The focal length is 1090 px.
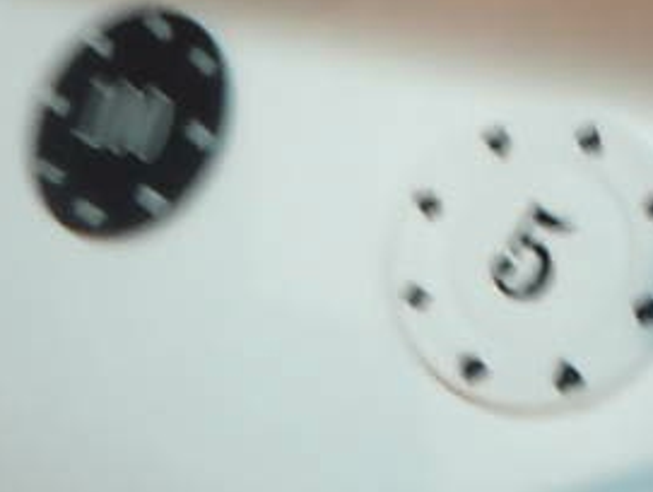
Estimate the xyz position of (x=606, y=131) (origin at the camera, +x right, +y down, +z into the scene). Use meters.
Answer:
(0.035, -0.014, 0.136)

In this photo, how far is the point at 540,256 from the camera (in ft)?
0.45

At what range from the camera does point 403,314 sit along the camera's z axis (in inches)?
5.74

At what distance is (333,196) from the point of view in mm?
155

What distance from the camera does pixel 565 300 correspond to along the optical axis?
13.5cm

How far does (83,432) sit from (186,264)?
3.0 centimetres

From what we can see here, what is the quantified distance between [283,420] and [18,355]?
0.05 m

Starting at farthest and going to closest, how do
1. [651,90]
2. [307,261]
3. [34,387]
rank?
1. [34,387]
2. [307,261]
3. [651,90]

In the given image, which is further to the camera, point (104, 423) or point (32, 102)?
point (32, 102)

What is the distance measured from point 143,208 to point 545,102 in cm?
6.5

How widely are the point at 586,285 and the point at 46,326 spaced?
88 millimetres

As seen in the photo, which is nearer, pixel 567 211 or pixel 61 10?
pixel 567 211

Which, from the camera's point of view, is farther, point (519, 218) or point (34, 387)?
point (34, 387)

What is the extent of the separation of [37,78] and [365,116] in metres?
0.07

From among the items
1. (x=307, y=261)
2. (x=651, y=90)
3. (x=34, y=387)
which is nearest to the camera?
(x=651, y=90)

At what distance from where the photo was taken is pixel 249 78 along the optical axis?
16.7 cm

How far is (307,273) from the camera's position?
0.15 metres

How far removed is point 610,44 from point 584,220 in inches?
0.92

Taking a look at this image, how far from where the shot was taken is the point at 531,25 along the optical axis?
14.5 centimetres

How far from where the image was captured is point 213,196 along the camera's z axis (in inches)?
6.53

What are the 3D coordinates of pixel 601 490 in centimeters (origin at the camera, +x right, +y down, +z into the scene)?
(3.2, 2.8, 12.8)

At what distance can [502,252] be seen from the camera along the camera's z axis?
5.53 inches

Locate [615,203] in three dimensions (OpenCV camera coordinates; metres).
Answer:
(0.036, -0.005, 0.134)
